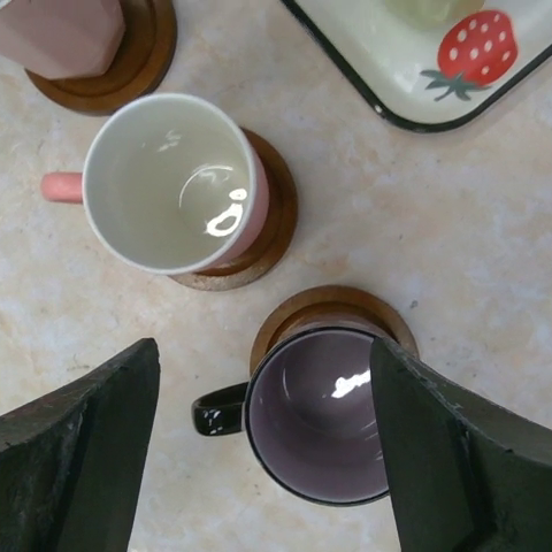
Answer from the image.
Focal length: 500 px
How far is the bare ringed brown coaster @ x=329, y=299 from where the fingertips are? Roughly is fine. Estimated at 0.18m.
